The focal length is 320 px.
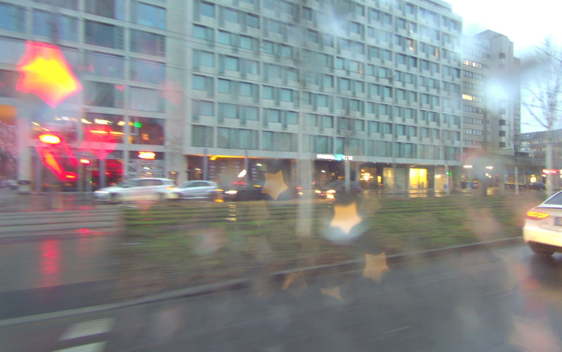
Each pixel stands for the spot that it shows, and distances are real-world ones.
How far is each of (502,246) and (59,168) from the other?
15.9m

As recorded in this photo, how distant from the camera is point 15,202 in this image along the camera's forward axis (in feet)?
43.1

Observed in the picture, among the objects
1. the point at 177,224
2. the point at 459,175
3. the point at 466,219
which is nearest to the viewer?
the point at 177,224

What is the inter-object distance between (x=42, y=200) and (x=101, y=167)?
64.7ft

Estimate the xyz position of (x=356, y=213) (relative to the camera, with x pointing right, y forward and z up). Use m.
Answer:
(2.67, 11.17, -1.29)

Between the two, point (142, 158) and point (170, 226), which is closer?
point (170, 226)

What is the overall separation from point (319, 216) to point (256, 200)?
23.4ft

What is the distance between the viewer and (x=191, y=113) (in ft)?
120

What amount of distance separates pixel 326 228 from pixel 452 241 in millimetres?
3013

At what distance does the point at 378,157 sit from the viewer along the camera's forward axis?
49.0 m

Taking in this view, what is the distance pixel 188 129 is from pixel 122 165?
26.3 ft

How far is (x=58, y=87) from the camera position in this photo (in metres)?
13.6

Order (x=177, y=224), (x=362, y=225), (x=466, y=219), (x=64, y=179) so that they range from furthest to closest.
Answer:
(x=64, y=179)
(x=466, y=219)
(x=362, y=225)
(x=177, y=224)

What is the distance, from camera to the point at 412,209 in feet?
41.8

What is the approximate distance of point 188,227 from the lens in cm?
795

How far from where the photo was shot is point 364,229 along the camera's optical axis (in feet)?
26.9

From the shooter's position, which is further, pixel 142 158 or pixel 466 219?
pixel 142 158

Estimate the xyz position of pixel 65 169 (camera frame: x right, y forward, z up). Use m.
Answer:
(-9.34, 14.03, 0.29)

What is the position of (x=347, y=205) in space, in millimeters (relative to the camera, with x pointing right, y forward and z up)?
(3072, 14459, -1298)

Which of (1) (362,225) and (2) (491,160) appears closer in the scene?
(1) (362,225)

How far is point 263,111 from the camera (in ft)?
133

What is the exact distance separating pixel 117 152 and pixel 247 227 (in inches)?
1261

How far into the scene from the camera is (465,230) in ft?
25.0
